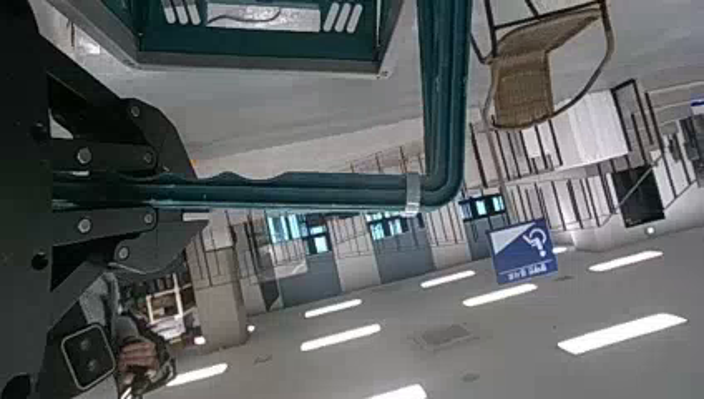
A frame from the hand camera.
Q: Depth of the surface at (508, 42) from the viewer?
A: 1.58 m
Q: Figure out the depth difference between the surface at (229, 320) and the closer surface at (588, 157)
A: 1.52 m
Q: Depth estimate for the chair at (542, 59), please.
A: 1.87 m
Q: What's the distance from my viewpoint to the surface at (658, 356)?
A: 2.91 m
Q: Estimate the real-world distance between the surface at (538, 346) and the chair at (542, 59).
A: 2.91 m
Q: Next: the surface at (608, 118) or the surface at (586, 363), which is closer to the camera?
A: The surface at (586, 363)
